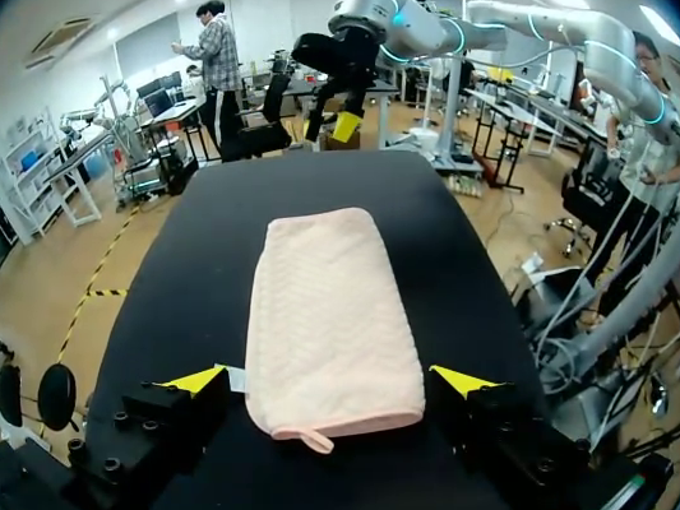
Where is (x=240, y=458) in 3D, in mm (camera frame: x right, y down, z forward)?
(-108, 227, 224)

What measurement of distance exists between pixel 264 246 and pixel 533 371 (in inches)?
17.91

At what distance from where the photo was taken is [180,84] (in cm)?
335.2

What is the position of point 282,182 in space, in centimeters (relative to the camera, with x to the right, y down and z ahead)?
(-13.5, -17.3, 61.8)

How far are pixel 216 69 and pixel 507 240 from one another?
2.386 m

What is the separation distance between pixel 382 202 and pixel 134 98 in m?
3.228

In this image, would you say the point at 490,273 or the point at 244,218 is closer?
the point at 490,273

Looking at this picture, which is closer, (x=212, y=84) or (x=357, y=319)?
(x=357, y=319)

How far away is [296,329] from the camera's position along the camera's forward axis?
12.23 inches

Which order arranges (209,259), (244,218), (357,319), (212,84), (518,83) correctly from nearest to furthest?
1. (357,319)
2. (209,259)
3. (244,218)
4. (212,84)
5. (518,83)

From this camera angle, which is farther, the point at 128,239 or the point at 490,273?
the point at 128,239

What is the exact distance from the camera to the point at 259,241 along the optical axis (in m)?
0.471

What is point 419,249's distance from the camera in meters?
0.454

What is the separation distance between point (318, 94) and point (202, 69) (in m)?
1.983

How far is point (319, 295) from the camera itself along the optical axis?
13.52 inches

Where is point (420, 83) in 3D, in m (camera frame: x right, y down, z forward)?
(1.170, -2.448, 3.172)

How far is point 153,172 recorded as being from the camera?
1867mm

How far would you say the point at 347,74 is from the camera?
0.298m

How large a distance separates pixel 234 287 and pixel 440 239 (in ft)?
1.203

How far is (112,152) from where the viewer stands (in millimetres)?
2604

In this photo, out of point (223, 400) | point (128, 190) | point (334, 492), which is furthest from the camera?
point (128, 190)

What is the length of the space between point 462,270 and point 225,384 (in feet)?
1.344

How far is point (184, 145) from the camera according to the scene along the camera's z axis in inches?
83.71
